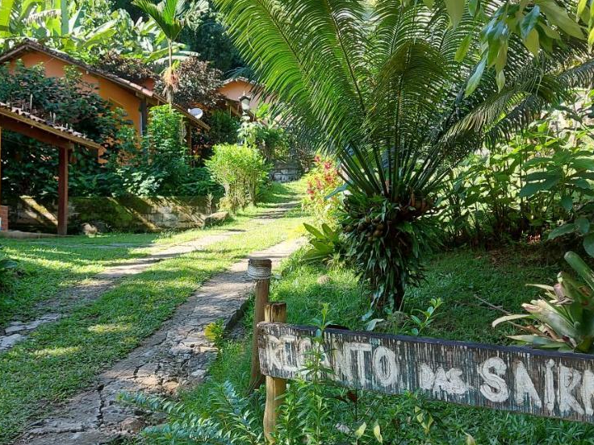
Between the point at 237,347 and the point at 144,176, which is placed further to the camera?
the point at 144,176

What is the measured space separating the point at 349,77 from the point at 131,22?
26.7m

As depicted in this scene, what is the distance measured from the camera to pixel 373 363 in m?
2.57

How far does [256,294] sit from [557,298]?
2376 millimetres

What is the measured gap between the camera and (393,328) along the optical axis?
3176mm

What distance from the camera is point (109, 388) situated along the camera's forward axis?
5.16 metres

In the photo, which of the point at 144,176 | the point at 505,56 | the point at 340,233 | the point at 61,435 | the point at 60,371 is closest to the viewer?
the point at 505,56

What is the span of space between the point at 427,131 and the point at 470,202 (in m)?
1.91

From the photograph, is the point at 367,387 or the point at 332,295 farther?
the point at 332,295

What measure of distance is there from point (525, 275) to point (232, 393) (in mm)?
4736

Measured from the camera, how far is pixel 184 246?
12.2 m

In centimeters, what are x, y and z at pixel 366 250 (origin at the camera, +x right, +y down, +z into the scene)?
(59, 24, 598)

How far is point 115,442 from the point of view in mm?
4233

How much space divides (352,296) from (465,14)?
2852 millimetres

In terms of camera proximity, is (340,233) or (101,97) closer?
(340,233)

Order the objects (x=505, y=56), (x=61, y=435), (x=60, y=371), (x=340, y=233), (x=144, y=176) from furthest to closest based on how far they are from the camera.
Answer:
(x=144, y=176), (x=340, y=233), (x=60, y=371), (x=61, y=435), (x=505, y=56)

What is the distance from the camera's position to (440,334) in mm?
5758

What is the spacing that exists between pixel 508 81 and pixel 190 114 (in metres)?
19.6

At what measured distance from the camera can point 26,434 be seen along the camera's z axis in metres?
4.34

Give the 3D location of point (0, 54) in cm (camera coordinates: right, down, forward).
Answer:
(-934, -530, 2118)

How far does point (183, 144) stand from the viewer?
19.2 metres

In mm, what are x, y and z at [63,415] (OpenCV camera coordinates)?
(-1610, 1333, 4654)

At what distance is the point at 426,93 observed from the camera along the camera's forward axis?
569cm
